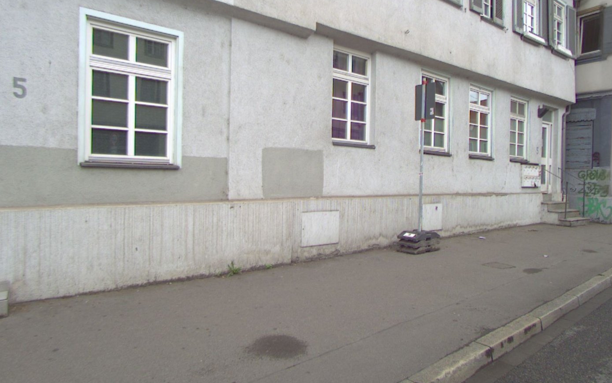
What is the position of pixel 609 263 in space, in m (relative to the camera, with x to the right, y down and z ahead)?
(4.90, 1.11, 7.20)

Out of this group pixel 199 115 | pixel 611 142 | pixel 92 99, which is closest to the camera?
pixel 92 99

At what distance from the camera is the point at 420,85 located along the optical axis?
26.1ft

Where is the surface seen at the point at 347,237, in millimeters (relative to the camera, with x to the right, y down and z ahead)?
(702, 741, 7430)

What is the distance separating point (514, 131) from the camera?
11924mm

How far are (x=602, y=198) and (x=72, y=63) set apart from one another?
14.9m

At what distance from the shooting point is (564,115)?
13.7 meters

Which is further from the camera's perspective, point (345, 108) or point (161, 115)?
point (345, 108)

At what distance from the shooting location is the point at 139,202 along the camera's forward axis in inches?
204

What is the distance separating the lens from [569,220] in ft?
40.3

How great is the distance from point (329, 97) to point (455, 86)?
3.93 metres

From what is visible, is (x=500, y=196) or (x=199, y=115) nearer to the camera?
(x=199, y=115)

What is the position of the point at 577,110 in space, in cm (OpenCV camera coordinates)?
(878, -251, 1426)

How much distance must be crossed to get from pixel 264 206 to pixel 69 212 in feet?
8.26

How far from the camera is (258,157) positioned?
6.32 metres

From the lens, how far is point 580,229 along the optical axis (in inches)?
441

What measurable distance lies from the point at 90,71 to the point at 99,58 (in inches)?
7.1

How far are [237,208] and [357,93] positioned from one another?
3518 millimetres

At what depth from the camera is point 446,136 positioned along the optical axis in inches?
383

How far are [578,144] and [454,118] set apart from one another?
23.7 feet

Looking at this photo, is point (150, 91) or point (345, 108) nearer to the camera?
point (150, 91)

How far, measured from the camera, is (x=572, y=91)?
13341mm

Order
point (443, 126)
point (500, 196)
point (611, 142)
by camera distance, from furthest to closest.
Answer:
point (611, 142) > point (500, 196) > point (443, 126)
